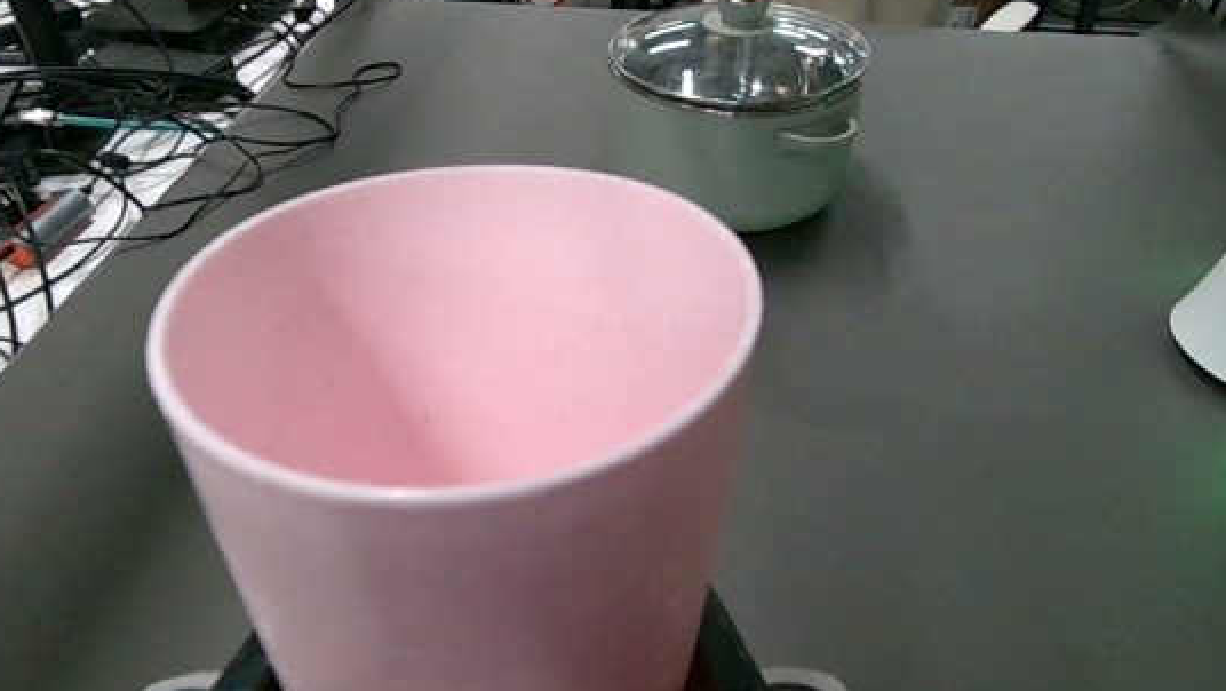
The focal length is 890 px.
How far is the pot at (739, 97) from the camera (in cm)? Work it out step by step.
Physical size ≈ 23.3 cm
Opposite edges: (609, 53), (849, 150)
Size in the image = sqrt((849 - 609)^2 + (150 - 53)^2) = 259 px
Distance = focal length * physical size / size in the image = 890 * 23.3 / 259 = 80.1 cm
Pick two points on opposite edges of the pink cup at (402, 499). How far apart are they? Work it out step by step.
Physical size ≈ 5.8 cm
Opposite edges: (187, 462), (714, 553)
Size in the image = sqrt((714 - 187)^2 + (553 - 462)^2) = 535 px
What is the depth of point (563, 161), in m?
0.945
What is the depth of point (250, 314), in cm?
12.0
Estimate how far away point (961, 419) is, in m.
0.656
